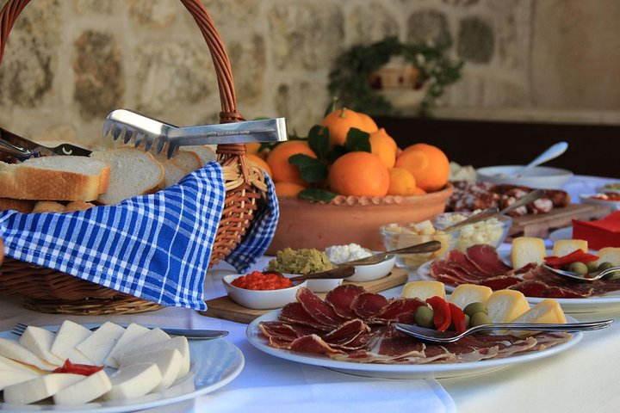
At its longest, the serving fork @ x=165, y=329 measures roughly 0.201 m.
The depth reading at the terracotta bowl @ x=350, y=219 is 1.573 m.
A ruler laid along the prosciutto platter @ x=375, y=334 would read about 0.292 m.
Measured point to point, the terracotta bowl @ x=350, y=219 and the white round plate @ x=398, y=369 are 0.553 m apart.
